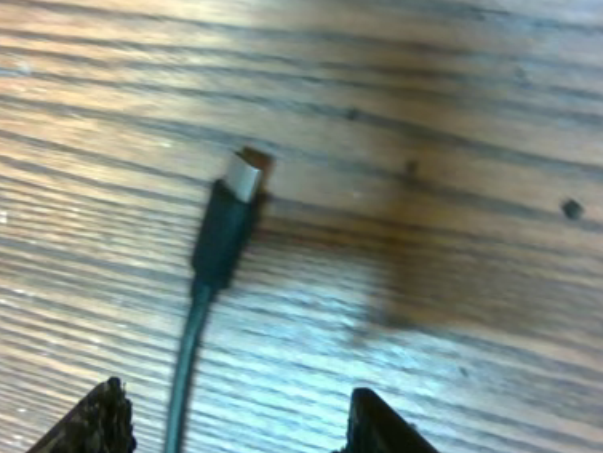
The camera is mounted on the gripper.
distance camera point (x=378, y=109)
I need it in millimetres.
It's roughly 99 millimetres from the lens.
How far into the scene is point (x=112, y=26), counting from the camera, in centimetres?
About 10.2 centimetres from the camera.
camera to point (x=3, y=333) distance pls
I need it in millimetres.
That's 131 millimetres.
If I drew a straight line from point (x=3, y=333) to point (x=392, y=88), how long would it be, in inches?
Approximately 4.5 inches.
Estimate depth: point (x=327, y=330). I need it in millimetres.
It's about 115 millimetres away.
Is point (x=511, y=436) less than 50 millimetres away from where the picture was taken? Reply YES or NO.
NO
